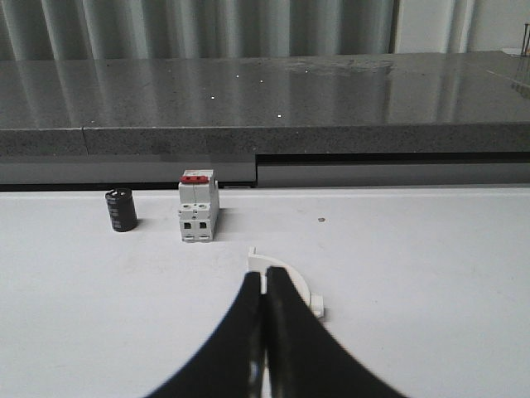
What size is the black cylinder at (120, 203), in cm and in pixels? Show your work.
Actual span ≈ 5.1 cm
Endpoints: (117, 189), (126, 230)
Span in pixels = √((126 − 117)² + (230 − 189)²) = 42 px
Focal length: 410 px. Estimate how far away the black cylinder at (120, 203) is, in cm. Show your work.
Depth = focal length × actual span ÷ span in pixels = 410 × 5.1 ÷ 42 = 49.8 cm
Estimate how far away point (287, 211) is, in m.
0.529
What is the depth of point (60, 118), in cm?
58.5
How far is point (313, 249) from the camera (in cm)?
45.2
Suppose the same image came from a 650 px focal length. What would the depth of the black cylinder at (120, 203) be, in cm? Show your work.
Depth = focal length × actual span ÷ span in pixels = 650 × 5.1 ÷ 42 = 78.9 cm
